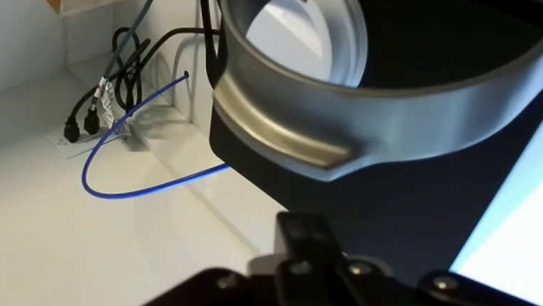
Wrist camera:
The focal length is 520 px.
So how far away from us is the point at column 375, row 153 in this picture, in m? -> 0.177 m.
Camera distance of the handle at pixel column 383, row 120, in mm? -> 167 mm.
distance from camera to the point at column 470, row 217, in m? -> 0.289 m.
